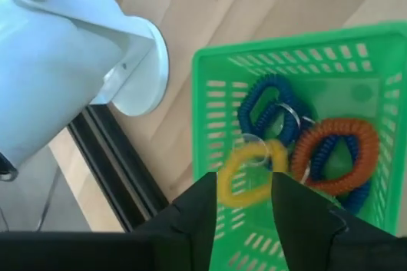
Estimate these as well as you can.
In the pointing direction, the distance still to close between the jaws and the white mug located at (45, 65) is 6.9 cm.
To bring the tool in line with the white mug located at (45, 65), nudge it left.
